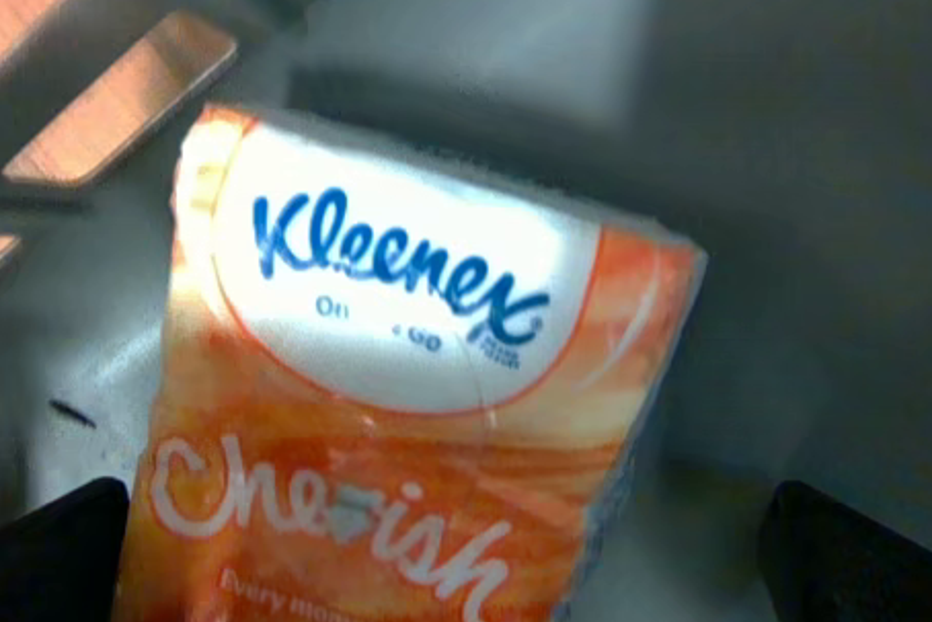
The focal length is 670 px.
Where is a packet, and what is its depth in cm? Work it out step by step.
Location: (423, 313)
Endpoints: (164, 376), (629, 443)
Apparent size = sqrt((629 - 164)^2 + (443 - 376)^2) = 470 px
Actual size: about 5.1 cm
Depth = focal length * actual size / apparent size = 670 * 5.1 / 470 = 7.3 cm
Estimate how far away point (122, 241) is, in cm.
9.7
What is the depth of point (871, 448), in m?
0.093
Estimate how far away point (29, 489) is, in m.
0.108
